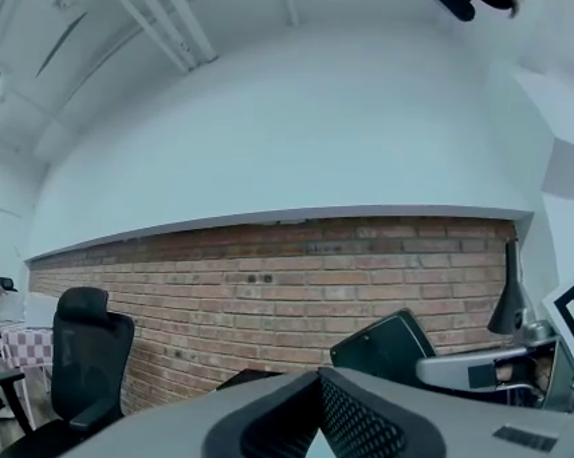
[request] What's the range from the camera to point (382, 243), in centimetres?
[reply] 68.8 centimetres
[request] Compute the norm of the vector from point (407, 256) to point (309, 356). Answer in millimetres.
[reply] 516 millimetres
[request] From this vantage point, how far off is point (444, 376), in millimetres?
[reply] 109 millimetres
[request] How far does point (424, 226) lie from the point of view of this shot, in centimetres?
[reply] 66.1 centimetres
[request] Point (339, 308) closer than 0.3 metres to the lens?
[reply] nope
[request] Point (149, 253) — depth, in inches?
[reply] 39.9 inches
